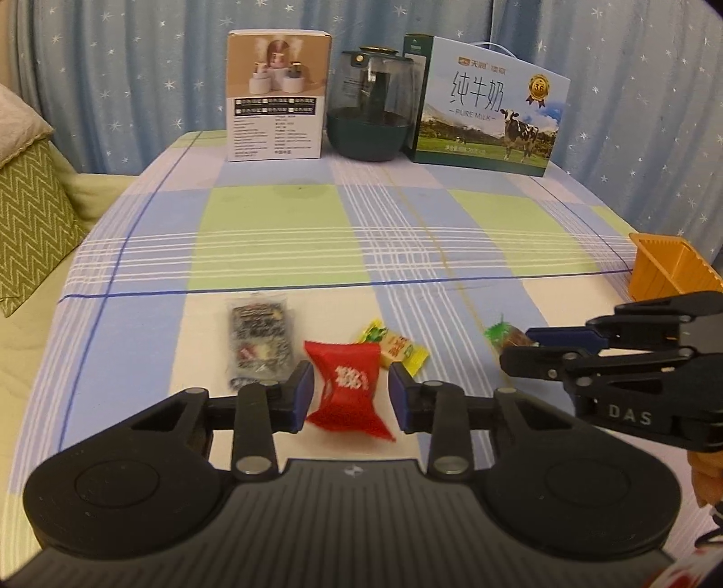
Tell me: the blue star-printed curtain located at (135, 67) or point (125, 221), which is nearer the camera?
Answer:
point (125, 221)
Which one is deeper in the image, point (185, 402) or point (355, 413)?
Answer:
point (355, 413)
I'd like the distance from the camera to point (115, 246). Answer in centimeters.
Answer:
27.3 centimetres
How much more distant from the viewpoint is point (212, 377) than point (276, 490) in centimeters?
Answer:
14.2 centimetres
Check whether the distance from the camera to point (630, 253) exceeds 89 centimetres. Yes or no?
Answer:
no
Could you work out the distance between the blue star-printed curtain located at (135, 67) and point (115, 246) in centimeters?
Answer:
82.9 centimetres
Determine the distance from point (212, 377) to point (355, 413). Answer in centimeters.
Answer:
9.5 centimetres
